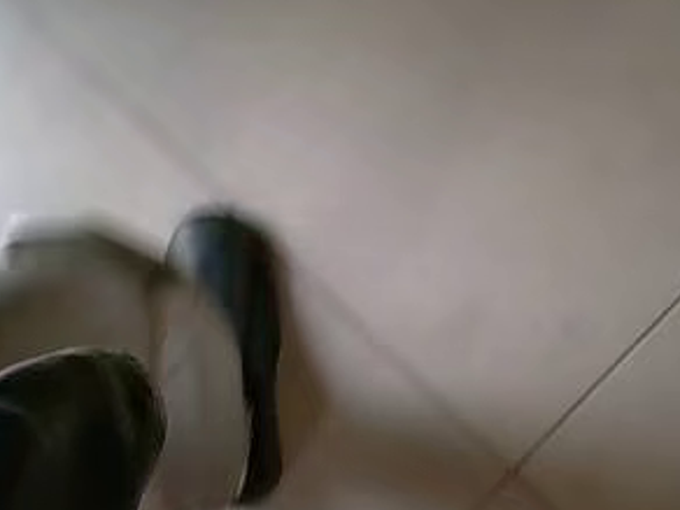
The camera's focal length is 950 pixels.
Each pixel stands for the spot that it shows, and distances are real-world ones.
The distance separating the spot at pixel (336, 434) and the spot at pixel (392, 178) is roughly 7 inches.
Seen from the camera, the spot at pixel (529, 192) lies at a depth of 25 inches.
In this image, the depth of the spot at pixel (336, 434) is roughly 25 inches.
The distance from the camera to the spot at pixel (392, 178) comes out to 25 inches.
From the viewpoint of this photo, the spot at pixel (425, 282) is 25 inches away.
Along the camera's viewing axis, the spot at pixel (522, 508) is 25 inches out.
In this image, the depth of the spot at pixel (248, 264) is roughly 24 inches.
